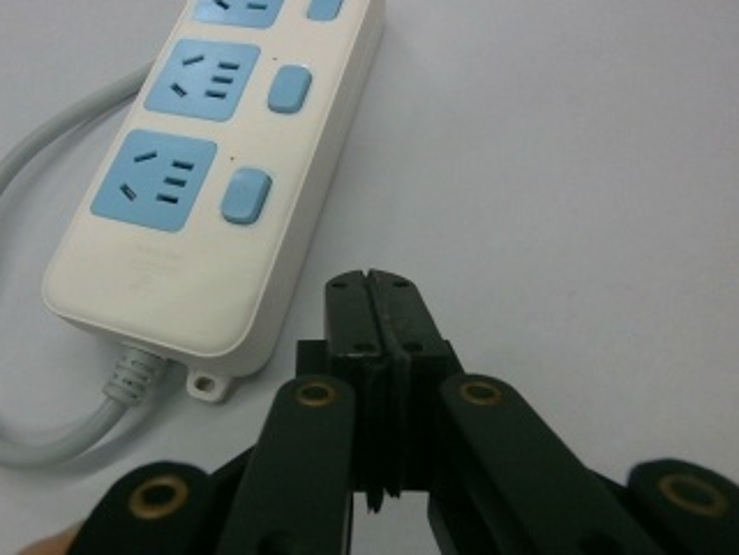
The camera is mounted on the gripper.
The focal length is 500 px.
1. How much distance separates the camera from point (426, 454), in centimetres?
approx. 8.0 centimetres
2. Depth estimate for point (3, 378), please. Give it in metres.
approx. 0.163 metres
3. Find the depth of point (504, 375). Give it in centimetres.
approx. 15.6 centimetres
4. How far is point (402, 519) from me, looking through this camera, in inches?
approx. 5.5 inches
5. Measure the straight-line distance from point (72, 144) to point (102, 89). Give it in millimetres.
approx. 31 millimetres
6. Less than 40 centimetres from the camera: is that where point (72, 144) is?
yes
